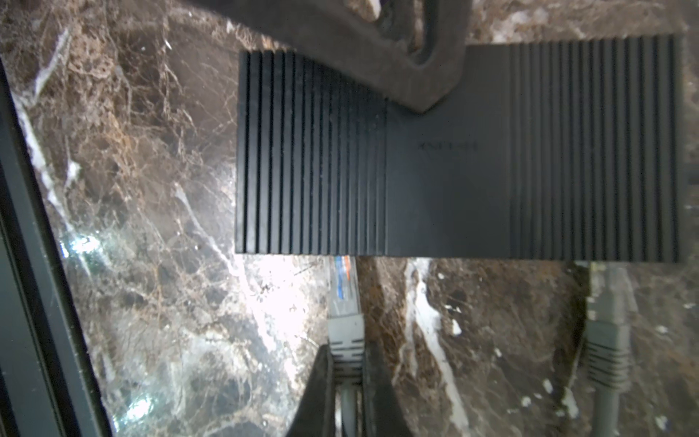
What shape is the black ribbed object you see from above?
The black ribbed object is rectangular.
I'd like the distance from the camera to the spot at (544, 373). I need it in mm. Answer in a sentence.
The range from the camera to the spot at (544, 373) is 99 millimeters.
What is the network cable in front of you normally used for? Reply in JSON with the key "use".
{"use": "connecting devices to a wired network"}
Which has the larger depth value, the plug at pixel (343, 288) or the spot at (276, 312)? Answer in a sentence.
Comparing the plug at pixel (343, 288) with the spot at (276, 312), the object at greater depth is the spot at (276, 312).
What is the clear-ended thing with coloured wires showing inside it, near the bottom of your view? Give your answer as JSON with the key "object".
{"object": "network cable plug"}
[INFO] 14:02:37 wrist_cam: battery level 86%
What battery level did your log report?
The log reported a battery level of 86%.
